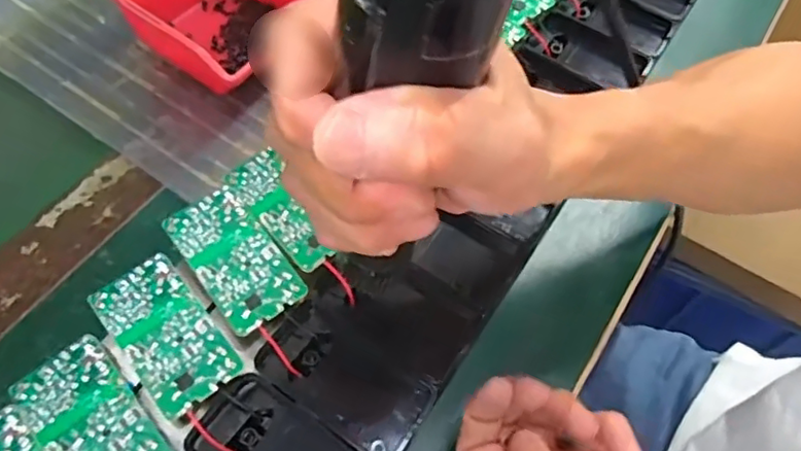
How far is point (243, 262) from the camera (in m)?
0.302
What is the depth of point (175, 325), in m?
0.281
